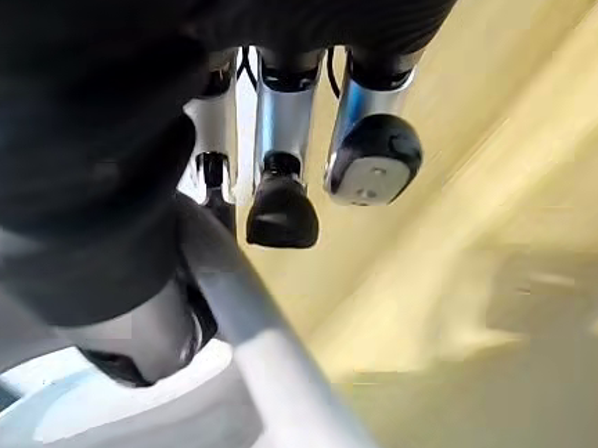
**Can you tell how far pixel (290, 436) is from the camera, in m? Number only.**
0.065

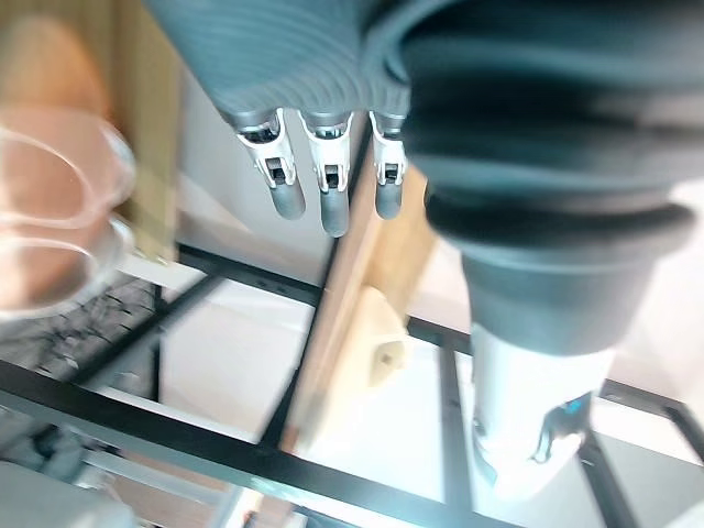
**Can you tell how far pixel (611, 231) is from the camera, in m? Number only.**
0.063

